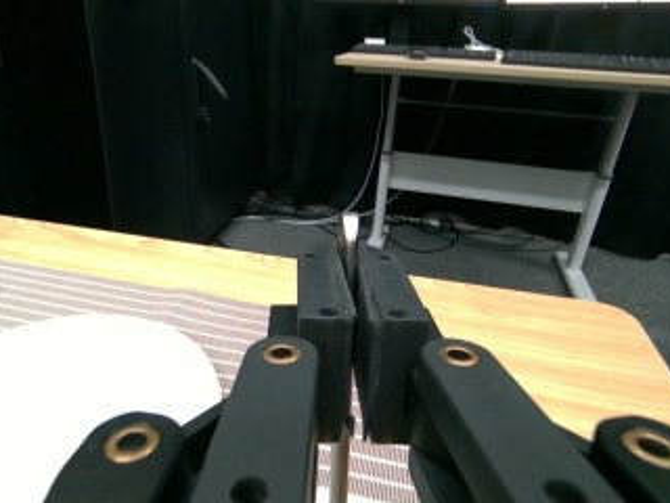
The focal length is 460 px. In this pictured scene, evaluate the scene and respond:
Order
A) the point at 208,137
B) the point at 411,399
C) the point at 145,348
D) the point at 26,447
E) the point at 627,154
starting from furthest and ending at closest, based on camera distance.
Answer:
the point at 627,154 > the point at 208,137 > the point at 145,348 > the point at 26,447 > the point at 411,399

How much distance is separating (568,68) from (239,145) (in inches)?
46.87

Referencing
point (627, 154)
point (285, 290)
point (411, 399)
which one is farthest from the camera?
point (627, 154)

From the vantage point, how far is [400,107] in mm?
1770

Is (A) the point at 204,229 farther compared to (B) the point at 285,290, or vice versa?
(A) the point at 204,229

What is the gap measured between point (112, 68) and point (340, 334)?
148.5 centimetres

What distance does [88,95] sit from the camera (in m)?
1.243

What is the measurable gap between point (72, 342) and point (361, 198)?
1.740m

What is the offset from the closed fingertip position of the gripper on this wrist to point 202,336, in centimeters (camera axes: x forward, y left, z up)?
(23.0, 10.3, -5.8)

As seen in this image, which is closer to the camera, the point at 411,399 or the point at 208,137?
the point at 411,399

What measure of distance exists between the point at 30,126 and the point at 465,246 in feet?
5.199

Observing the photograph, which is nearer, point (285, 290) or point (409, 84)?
point (285, 290)

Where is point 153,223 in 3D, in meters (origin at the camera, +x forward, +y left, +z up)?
(1.532, 0.626, 0.098)

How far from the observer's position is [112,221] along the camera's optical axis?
142.0cm

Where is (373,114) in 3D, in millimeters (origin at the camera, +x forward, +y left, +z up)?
(1867, -155, 559)

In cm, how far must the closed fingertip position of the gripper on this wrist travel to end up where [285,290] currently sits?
29.9

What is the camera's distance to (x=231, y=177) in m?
1.814

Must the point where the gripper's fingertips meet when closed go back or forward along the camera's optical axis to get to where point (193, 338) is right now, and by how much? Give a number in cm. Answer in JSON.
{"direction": "forward", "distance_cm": 22.7}

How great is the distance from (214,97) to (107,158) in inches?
16.63

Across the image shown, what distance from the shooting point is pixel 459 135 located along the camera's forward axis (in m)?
1.792

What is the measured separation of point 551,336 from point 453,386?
346mm

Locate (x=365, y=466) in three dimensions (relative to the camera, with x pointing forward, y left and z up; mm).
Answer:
(254, -17, -119)

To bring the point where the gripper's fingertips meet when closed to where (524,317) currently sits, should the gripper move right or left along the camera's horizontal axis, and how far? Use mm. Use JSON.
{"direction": "right", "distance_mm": 157}

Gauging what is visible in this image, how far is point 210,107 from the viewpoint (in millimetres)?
1539

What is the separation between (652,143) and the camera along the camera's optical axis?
166.9 centimetres

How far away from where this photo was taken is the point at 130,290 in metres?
0.393

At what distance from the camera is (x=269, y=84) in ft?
6.419
